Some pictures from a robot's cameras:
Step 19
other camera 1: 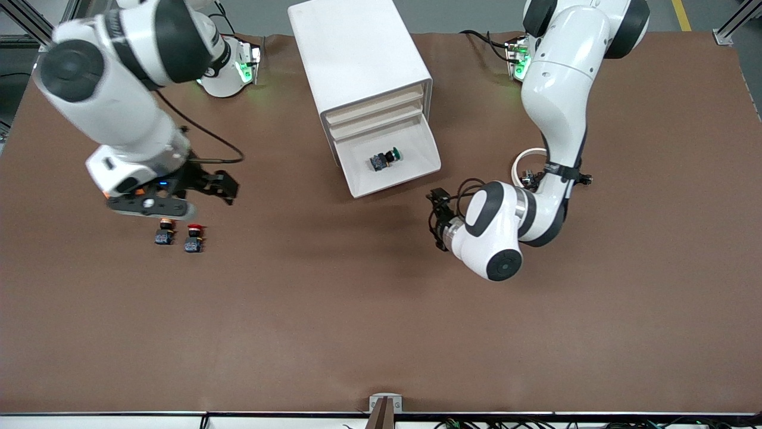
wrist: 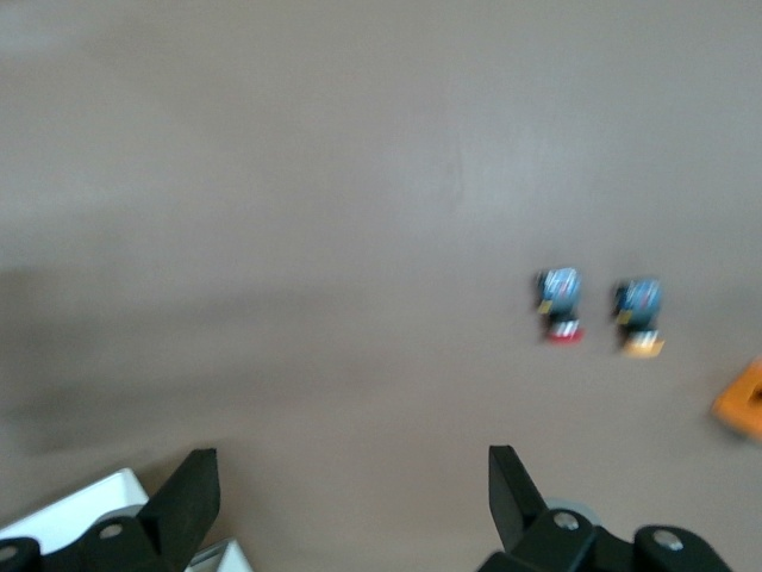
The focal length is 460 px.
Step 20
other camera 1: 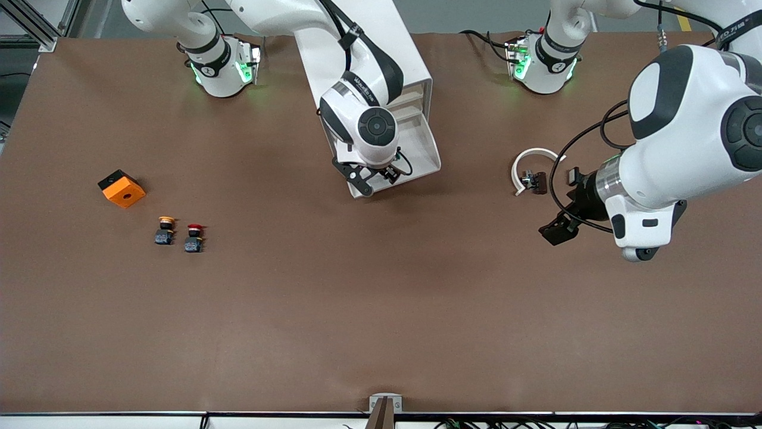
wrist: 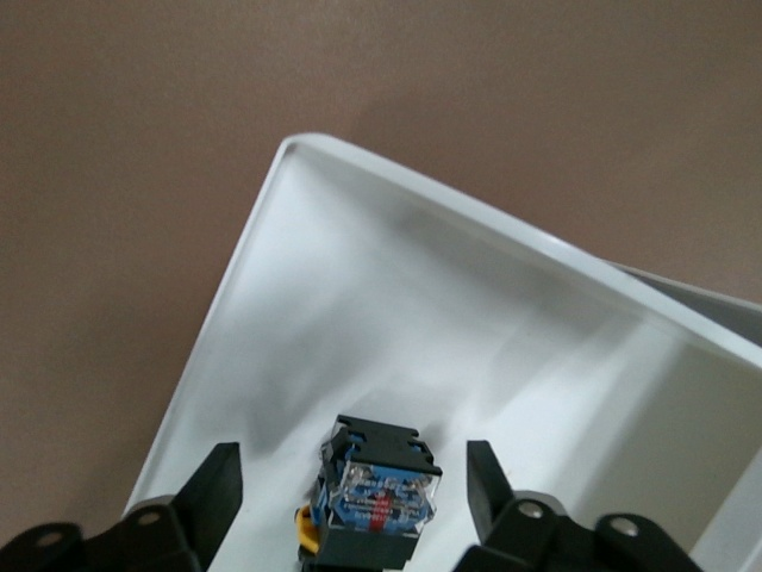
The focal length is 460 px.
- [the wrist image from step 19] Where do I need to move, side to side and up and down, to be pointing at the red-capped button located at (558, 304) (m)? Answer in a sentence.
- You point straight at the red-capped button located at (558, 304) after moving 0.201 m right and 0.004 m up.
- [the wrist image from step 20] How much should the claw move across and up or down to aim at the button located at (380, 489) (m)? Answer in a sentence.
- The planar move that aligns the end effector with the button located at (380, 489) is 0.010 m right and 0.006 m down.
